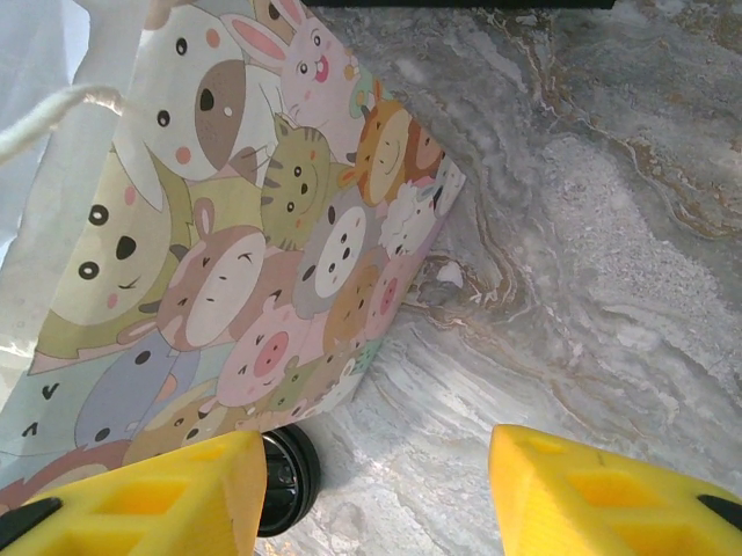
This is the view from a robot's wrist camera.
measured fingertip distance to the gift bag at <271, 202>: 4 inches.
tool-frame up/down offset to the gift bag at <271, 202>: 1 inch up.
